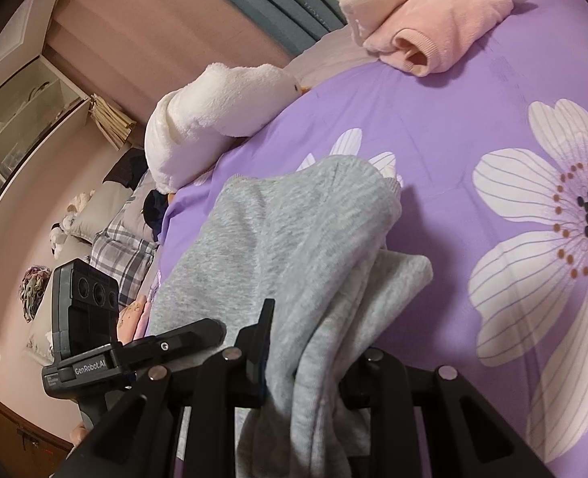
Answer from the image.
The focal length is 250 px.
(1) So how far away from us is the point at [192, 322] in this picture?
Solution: about 15.2cm
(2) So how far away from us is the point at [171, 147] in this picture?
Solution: about 41.8cm
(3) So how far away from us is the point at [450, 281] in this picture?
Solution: about 13.5cm
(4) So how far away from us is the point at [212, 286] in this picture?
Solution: about 15.9cm
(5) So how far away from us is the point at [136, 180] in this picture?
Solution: about 121.6cm
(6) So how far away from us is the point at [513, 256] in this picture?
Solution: about 10.8cm
